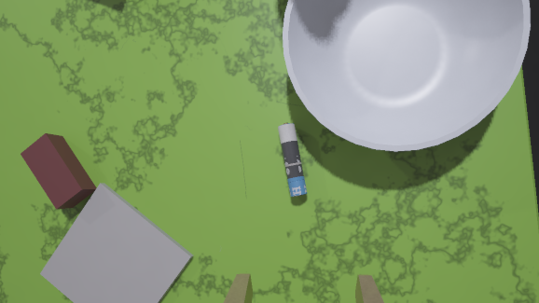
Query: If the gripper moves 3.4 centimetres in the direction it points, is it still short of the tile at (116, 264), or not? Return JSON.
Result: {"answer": true}
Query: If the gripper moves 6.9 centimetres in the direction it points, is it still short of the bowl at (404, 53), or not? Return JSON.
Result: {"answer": true}
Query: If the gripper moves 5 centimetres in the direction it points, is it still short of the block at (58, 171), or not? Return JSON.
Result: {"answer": true}
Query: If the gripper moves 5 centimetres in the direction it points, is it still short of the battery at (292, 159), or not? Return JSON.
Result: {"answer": true}
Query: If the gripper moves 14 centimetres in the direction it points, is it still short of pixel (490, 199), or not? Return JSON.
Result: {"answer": false}
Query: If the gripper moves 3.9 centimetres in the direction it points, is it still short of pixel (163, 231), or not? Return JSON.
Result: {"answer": true}
